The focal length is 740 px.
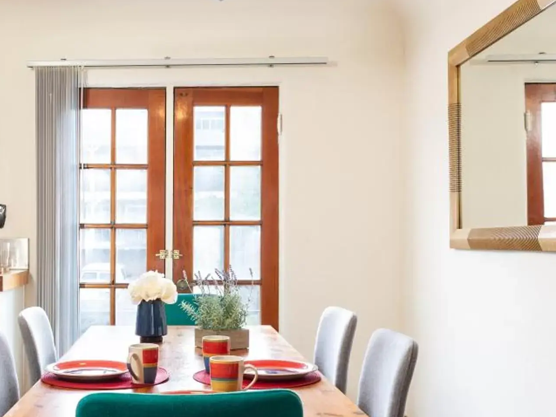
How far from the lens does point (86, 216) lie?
14.2 feet

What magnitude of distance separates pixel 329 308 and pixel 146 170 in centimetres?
170

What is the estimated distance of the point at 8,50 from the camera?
4.24 meters

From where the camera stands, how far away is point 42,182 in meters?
4.15

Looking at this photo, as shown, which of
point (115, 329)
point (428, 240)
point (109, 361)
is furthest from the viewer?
point (428, 240)

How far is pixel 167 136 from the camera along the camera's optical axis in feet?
14.3

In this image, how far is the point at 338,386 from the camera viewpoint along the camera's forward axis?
9.05ft

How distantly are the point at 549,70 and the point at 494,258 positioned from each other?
82 centimetres

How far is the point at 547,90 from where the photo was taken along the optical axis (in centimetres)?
273

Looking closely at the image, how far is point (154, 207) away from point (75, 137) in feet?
2.03

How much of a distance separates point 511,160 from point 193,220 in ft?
6.57

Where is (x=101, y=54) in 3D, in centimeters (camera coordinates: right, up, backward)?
(-105, 91, -430)

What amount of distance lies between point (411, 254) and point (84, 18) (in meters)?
2.33

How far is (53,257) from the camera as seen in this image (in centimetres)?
411

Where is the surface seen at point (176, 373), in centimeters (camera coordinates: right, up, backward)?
(-30, -49, -212)

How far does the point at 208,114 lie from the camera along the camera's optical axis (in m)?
4.42

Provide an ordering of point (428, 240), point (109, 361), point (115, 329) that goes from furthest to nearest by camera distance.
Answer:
point (428, 240), point (115, 329), point (109, 361)

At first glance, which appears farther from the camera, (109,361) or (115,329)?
(115,329)

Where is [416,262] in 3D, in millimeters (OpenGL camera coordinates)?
(745, -302, -4175)

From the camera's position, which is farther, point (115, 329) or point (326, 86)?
point (326, 86)

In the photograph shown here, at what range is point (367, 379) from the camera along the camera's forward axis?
7.78 feet

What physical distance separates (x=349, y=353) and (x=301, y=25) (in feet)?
7.53

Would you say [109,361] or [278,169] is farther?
[278,169]
